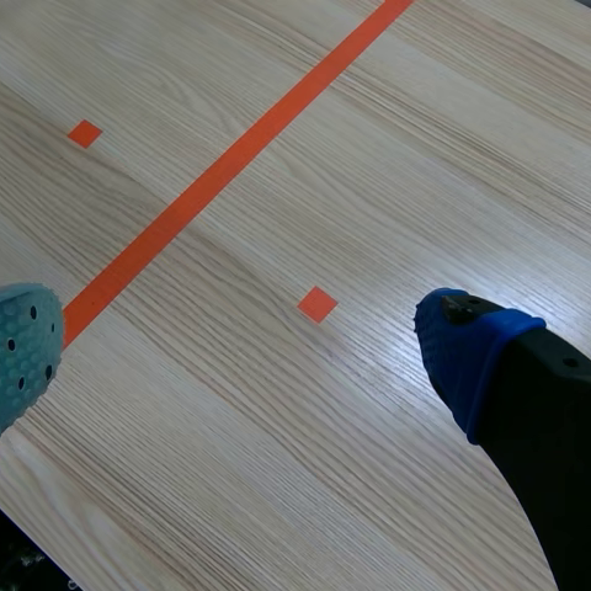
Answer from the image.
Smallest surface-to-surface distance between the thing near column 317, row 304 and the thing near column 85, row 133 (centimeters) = 20.0
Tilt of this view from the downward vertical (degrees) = 22
